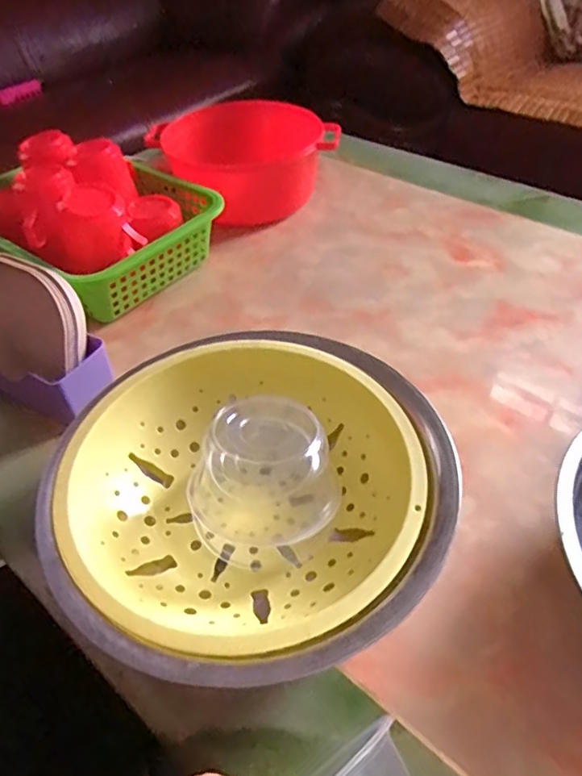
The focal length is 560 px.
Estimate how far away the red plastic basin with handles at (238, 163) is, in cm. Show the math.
Opposite edges: (158, 143), (339, 143)
Real size ~ 25.2 cm
Size in the image = 339 - 158 = 181 px
Depth = focal length * real size / size in the image = 560 * 25.2 / 181 = 78.0 cm
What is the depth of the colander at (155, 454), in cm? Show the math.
Opposite edges: (52, 498), (427, 498)
Real size ~ 28.0 cm
Size in the image = 427 - 52 = 375 px
Depth = focal length * real size / size in the image = 560 * 28.0 / 375 = 41.8 cm
